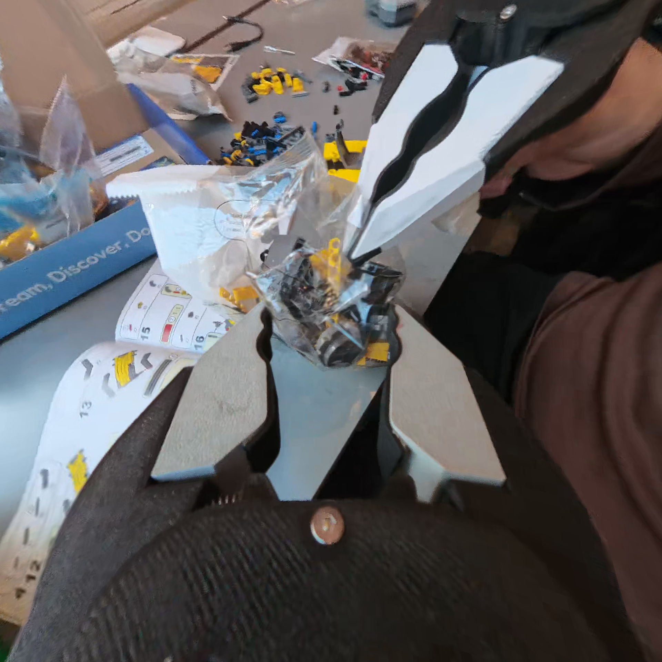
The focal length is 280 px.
- Give me the depth of pixel (x=441, y=374). Tell me briefly.
- Close to 8.8 cm.
- Give me the depth of the grey desk near (x=53, y=358). Tell me briefly.
- Close to 24.9 cm.
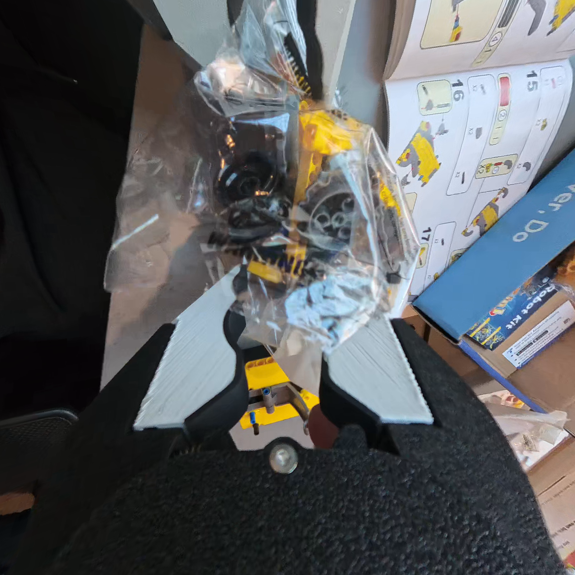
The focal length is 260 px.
- Give me the depth of the booklet near (x=483, y=126). Tell me briefly.
- Close to 16.8 cm.
- Give me the depth of pixel (x=278, y=177). Tell me briefly.
- Close to 8.4 cm.
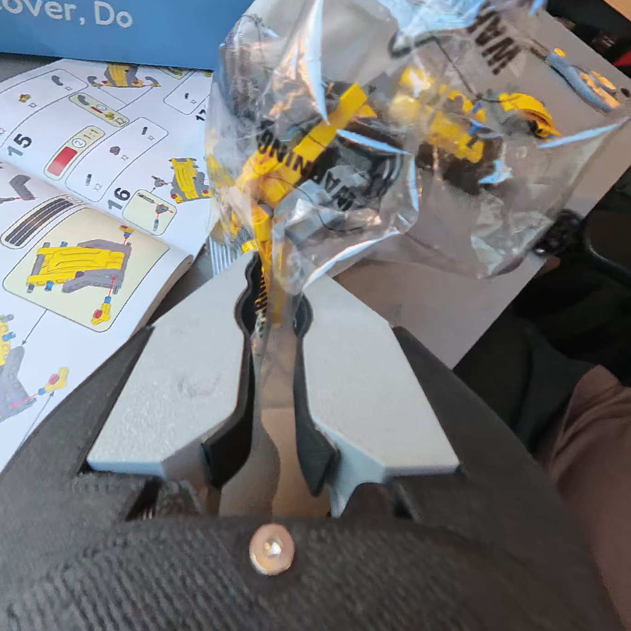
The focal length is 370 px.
- Give me the depth of the open instruction booklet near (x=26, y=232). Tell me briefly.
- Close to 12.5 cm.
- Give me the depth of pixel (x=456, y=583). Tell me briefly.
- Close to 5.1 cm.
